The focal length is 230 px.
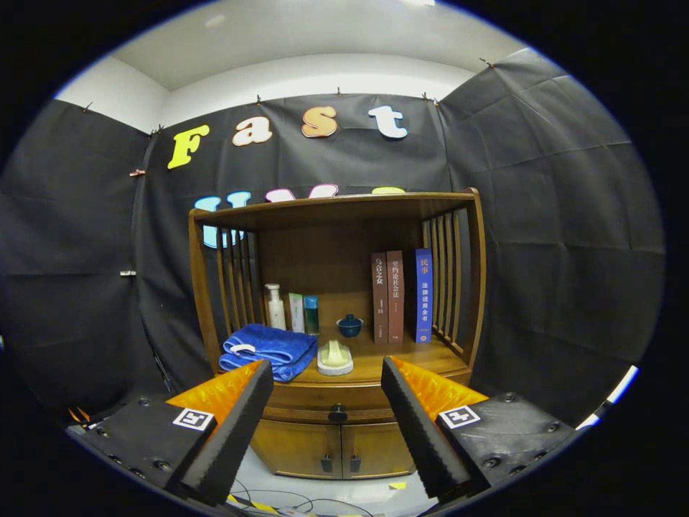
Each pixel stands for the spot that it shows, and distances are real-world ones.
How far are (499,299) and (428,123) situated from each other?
1171 mm

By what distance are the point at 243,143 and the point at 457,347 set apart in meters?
1.405

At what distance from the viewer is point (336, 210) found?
468mm

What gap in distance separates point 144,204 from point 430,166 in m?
1.655

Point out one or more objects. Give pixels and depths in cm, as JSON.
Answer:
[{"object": "countertop", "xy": [416, 356], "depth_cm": 47.5}, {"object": "dark round knob", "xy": [337, 413], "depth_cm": 35.5}, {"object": "folded blue towel", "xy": [268, 348], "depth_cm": 43.7}, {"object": "wooden cabinet", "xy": [337, 288], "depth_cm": 73.5}, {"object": "small blue bowl", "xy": [349, 324], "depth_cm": 61.9}, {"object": "scrub brush", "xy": [334, 357], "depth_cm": 43.0}]

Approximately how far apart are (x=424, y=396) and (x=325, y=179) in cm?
109.3

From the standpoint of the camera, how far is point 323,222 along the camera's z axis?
0.654 meters

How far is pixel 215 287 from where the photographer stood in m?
1.012

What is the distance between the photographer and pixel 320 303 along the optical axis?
2.417 ft

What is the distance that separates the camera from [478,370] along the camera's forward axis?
2.928 feet

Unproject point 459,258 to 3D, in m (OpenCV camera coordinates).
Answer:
(0.254, -0.003, 0.475)

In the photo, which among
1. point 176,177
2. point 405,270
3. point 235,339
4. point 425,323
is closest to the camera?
point 235,339

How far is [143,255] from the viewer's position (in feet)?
3.218

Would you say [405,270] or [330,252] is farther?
[330,252]

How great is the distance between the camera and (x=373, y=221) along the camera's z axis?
70.8cm

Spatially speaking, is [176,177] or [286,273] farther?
[176,177]

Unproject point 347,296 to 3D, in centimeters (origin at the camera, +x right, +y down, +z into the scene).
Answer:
(0.9, 13.9, 73.5)

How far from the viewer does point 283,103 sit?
1.114 meters
